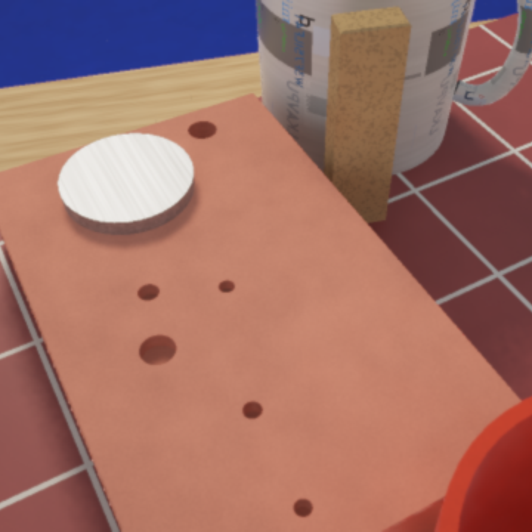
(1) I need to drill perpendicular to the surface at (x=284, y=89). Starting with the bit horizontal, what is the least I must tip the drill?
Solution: 2°.
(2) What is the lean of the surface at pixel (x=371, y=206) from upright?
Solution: 0°.
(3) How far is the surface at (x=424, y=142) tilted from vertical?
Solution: 2°.
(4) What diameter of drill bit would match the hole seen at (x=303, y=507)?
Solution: 0.5 centimeters.
